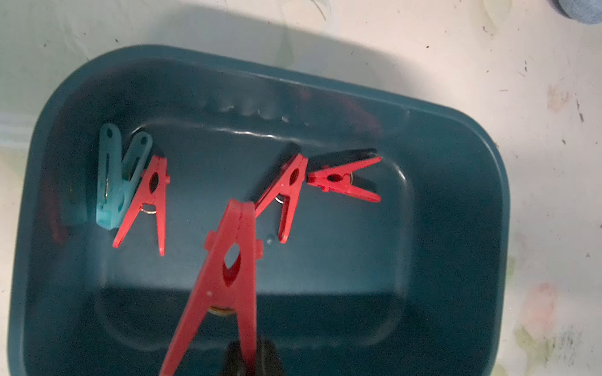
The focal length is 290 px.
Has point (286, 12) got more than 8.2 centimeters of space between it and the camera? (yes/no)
Yes.
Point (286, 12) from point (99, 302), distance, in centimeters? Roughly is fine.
Around 22 centimeters.
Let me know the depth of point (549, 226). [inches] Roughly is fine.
Around 12 inches.
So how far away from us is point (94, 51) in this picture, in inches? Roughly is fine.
Around 6 inches.
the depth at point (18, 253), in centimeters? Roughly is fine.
Around 9 centimeters.
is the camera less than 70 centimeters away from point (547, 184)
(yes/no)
Yes.
